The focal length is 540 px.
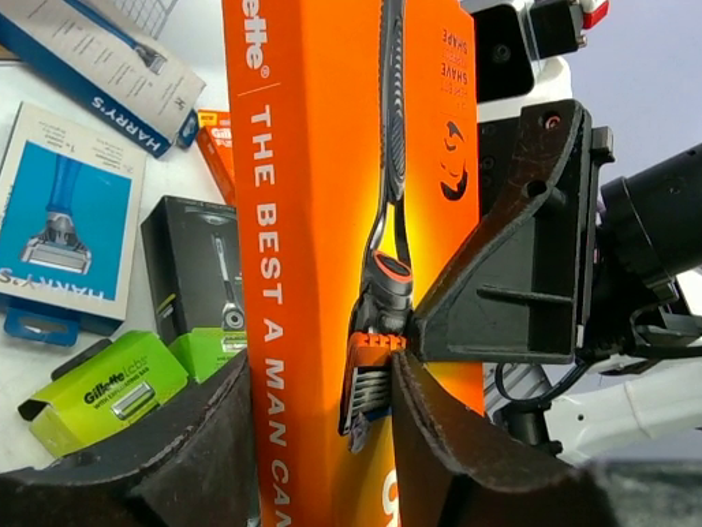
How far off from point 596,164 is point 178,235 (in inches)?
14.29

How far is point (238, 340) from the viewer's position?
0.469 metres

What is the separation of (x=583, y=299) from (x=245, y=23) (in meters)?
0.163

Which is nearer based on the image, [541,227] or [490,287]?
[490,287]

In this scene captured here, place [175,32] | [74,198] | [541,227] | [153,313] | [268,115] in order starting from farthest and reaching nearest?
[175,32] > [153,313] > [74,198] > [541,227] > [268,115]

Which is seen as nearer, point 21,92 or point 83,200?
point 83,200

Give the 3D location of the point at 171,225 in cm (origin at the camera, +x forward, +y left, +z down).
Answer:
(48.0, 16.0, -3.3)

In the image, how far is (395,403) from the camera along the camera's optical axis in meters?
0.100

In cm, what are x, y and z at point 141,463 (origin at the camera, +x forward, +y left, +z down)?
(7.0, 2.8, 2.7)

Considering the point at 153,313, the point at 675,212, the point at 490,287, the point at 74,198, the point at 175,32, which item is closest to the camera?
the point at 490,287

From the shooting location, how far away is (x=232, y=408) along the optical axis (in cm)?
9.6

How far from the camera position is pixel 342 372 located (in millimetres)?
125

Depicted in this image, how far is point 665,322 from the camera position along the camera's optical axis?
31.3 cm

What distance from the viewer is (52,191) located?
444 millimetres

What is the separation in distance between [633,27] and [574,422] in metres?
0.538

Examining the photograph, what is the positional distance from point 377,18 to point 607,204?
0.597 feet

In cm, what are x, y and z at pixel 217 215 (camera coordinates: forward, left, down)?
(52.2, 12.9, -4.6)

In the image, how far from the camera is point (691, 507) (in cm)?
3.1

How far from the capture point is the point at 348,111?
0.428 ft

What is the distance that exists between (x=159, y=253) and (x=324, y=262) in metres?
0.403

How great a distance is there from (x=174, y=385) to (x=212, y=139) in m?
0.315

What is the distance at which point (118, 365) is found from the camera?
38.8cm

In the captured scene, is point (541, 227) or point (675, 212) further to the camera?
point (675, 212)
